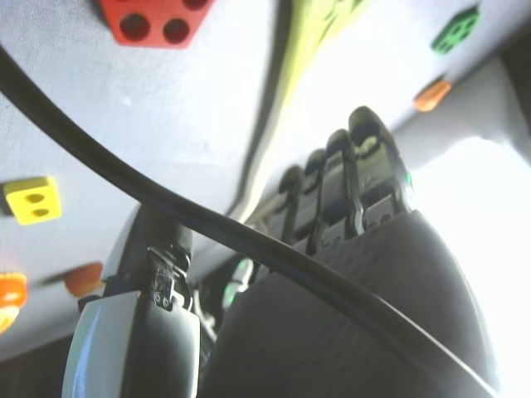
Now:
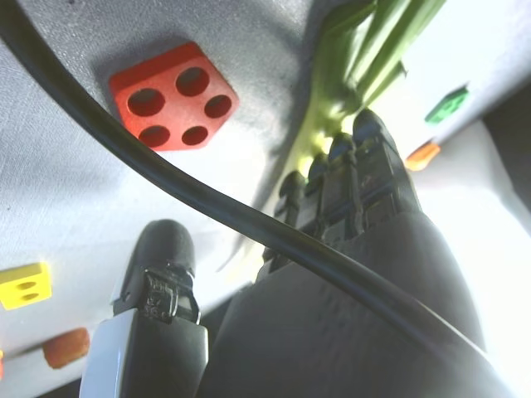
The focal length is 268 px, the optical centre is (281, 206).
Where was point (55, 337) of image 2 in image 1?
[74, 270]
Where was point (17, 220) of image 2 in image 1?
[18, 122]
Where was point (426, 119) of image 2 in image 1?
[432, 46]
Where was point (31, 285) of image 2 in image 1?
[40, 199]
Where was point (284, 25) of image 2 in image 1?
out of view
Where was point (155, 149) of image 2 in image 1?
[138, 43]
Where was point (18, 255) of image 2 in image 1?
[25, 165]
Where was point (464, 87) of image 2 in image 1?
[474, 7]
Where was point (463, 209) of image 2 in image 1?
[474, 155]
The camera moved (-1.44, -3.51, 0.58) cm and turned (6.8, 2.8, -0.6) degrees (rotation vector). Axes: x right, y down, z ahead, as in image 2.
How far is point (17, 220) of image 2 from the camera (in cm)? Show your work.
Match in image 1: (18, 122)
Lens distortion: too large to triangulate
Depth ~ 12.4 cm
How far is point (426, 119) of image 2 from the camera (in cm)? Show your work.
Match in image 1: (432, 46)
Lens distortion: small
Without the rotation = (432, 46) rotated by (-6.8, -2.8, 0.6) degrees = (408, 91)
Disparity in y = 91 - 119 = -28 px
Pixels from centre = 91 - 206 = -115 px
Depth = (focal length * move down - pixels from centre * move ahead) / disparity = (268 * (-3.51) - (-115) * 0.58) / (-28) = (-940.68 - (-66.7)) / (-28) = -873.98 / (-28) = 31.2 cm
